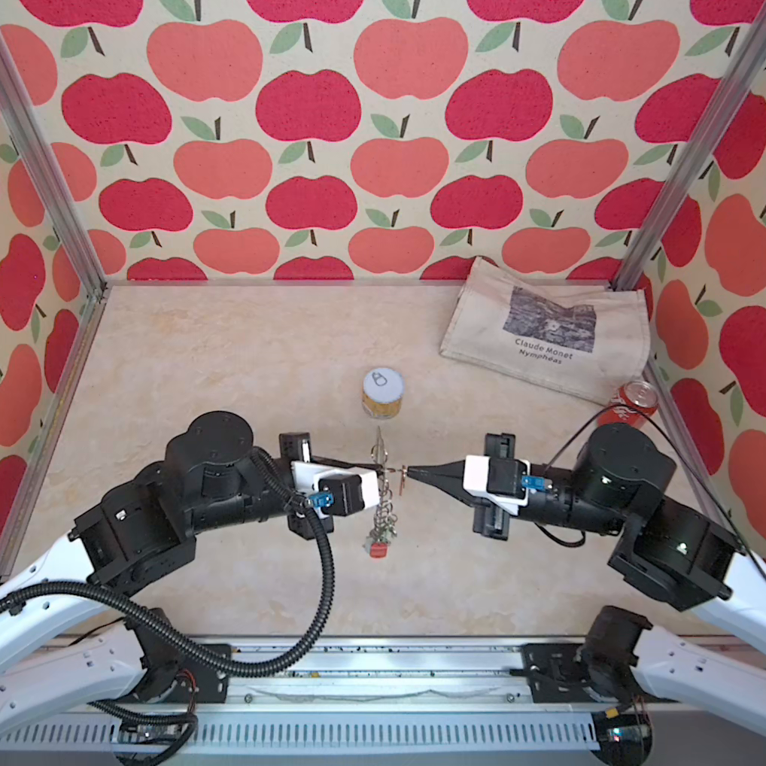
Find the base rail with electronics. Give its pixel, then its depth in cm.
(228, 701), 74.3 cm
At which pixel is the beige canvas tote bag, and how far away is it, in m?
(587, 340), 1.019 m
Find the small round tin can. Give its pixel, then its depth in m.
(383, 388), 0.995 m
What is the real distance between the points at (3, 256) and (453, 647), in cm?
94.6
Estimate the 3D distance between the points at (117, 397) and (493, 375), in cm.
73.0
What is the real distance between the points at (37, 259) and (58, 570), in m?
0.793
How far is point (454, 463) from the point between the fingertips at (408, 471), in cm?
4.9
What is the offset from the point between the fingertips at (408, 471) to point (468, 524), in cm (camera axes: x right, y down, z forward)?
6.1, 5.5, -0.4
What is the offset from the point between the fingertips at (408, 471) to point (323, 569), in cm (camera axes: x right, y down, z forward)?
-8.8, 4.3, -14.2
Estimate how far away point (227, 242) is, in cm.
120.8
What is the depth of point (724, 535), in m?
0.488
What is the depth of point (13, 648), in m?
0.426
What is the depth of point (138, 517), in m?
0.475
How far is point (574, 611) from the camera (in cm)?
80.4
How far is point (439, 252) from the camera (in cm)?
122.4
